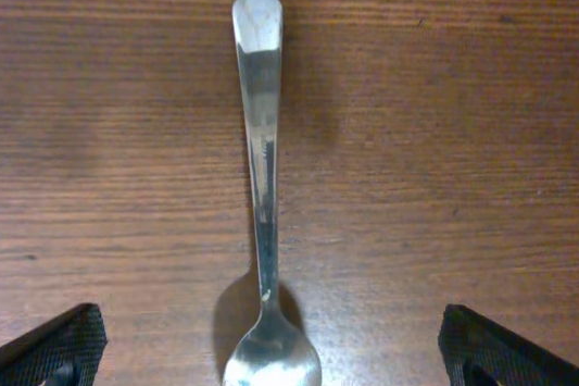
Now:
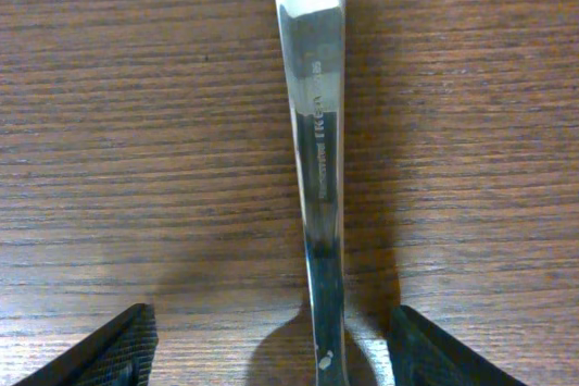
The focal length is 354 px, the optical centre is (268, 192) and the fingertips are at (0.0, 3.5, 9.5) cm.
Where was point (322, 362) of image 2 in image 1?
[264, 296]
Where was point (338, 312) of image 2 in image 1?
[274, 263]
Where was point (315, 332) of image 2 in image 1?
[260, 278]
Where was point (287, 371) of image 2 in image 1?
[242, 309]
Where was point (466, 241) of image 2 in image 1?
[354, 223]
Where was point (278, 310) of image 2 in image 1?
[236, 268]
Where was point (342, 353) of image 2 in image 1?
[277, 291]
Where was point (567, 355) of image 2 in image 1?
[415, 295]
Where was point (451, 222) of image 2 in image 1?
[345, 211]
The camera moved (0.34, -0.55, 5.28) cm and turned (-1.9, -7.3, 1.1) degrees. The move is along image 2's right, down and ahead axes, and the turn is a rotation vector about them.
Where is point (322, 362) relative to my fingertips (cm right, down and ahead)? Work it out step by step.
In image 1: (264, 296)
Lens distortion: small
Without the rotation = (264, 296) rotated by (1.9, 7.3, -1.1) degrees = (311, 284)
Shift in y = 284 - 362 = -78 px
Pixels from centre = 284 - 192 = 92 px
Depth = (focal length · move down - pixels from centre · move ahead) / shift = (354 · (-0.55) - 92 · 5.28) / (-78) = (-194.7 - 485.76) / (-78) = -680.46 / (-78) = 8.7 cm
Right of the camera = (x - centre x) · depth / focal length = (322 - 268) · 8.7 / 354 = 1.3 cm
Down from the camera = (y - centre y) · depth / focal length = (362 - 192) · 8.7 / 354 = 4.2 cm
Offset = (right, down, depth) - fingertips = (1.3, 4.2, 8.7) - (0.0, 3.5, 9.5) = (1.3, 0.7, -0.8) cm
Is that point where the fingertips would close? yes
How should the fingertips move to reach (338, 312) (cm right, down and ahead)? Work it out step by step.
In image 1: (274, 263)
Lens distortion: small
Without the rotation = (274, 263) rotated by (1.9, 7.3, -1.1) degrees = (321, 251)
Shift in y = 251 - 312 = -61 px
Pixels from centre = 251 - 192 = 59 px
Depth = (focal length · move down - pixels from centre · move ahead) / shift = (354 · (-0.55) - 59 · 5.28) / (-61) = (-194.7 - 311.52) / (-61) = -506.22 / (-61) = 8.3 cm
Right of the camera = (x - centre x) · depth / focal length = (338 - 268) · 8.3 / 354 = 1.6 cm
Down from the camera = (y - centre y) · depth / focal length = (312 - 192) · 8.3 / 354 = 2.8 cm
Offset = (right, down, depth) - fingertips = (1.6, 2.8, 8.3) - (0.0, 3.5, 9.5) = (1.6, -0.7, -1.2) cm
Is that point where the fingertips would close? maybe
